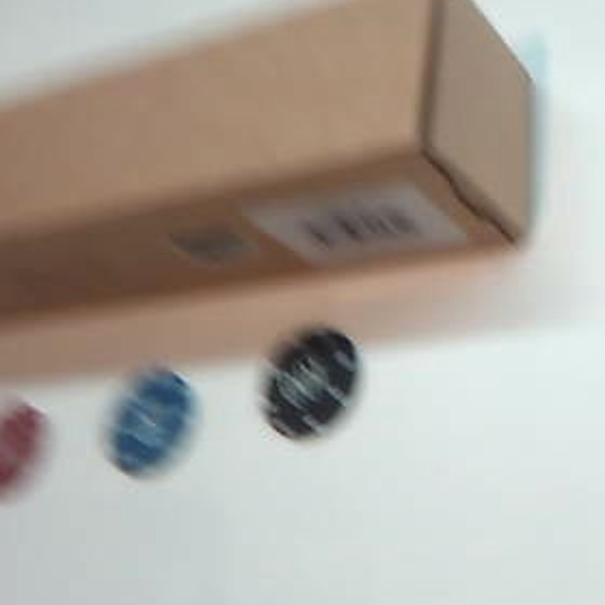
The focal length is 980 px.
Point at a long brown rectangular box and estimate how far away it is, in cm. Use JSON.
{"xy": [176, 158], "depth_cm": 29.6}
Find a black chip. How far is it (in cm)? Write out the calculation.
Pixel: (310, 381)
Edge pixels: (312, 329), (312, 437)
Size in the image = 437 − 329 = 108 px
Real size ≈ 3.7 cm
Depth = focal length × real size / size in the image = 980 × 3.7 / 108 = 33.6 cm
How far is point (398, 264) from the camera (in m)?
0.32
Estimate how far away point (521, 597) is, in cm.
26.0
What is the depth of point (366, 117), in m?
0.26
